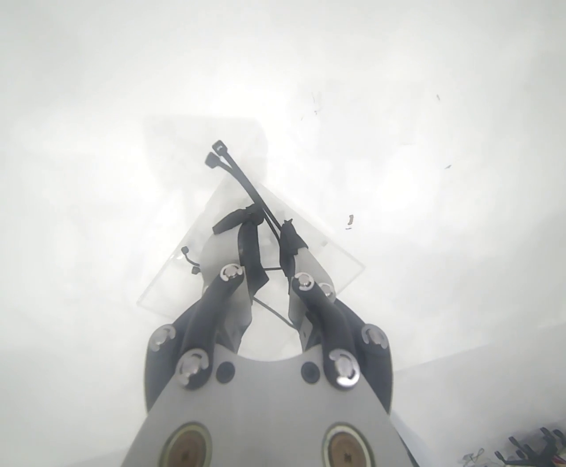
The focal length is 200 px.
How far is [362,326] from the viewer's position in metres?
0.077

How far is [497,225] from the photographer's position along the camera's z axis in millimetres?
169

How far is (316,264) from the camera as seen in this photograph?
104 mm

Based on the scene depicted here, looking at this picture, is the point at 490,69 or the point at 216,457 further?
the point at 490,69

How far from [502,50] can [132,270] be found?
0.280 meters

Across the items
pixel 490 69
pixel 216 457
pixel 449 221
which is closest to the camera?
pixel 216 457

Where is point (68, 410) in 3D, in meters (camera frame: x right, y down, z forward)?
(-0.203, 0.178, 0.196)

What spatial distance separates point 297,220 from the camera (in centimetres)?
14.6

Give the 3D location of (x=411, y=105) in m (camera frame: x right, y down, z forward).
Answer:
(0.088, -0.080, 0.125)

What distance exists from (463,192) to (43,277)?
31.7 centimetres

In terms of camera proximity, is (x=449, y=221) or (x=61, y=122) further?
(x=449, y=221)

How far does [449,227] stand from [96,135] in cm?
25.8

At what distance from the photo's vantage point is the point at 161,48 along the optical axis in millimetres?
101

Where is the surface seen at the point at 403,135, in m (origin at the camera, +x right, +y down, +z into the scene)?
(0.088, -0.064, 0.131)

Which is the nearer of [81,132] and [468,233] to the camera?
[81,132]

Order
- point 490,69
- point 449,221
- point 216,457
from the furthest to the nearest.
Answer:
point 449,221
point 490,69
point 216,457

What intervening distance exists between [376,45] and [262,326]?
217 millimetres

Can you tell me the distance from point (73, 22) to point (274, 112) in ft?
0.340

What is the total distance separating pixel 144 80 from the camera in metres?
0.105

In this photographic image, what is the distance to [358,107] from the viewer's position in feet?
0.400

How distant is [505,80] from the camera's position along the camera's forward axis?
12.5 centimetres

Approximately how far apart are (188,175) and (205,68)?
0.058 metres

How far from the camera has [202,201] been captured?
0.434 ft
